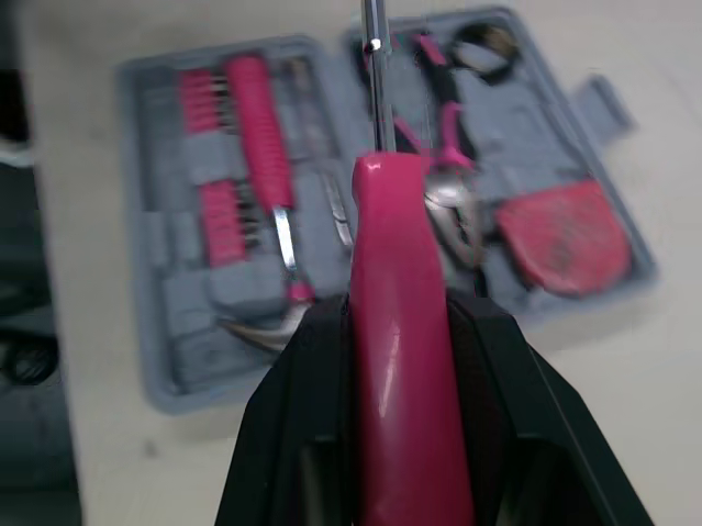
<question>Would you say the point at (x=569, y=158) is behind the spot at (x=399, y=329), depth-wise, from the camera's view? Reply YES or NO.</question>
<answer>YES</answer>
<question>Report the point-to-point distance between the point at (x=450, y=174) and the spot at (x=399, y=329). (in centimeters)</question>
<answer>17.0 cm</answer>
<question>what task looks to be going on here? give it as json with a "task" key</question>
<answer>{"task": "taking a tool out of a tool case or putting it back"}</answer>
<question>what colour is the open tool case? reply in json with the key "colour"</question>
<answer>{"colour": "grey"}</answer>
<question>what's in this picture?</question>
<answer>a dark gripper holds a pink-handled tool with a metal shaft above an open tool case on a pale surface, with a hammer, a tape measure and other tools inside.</answer>
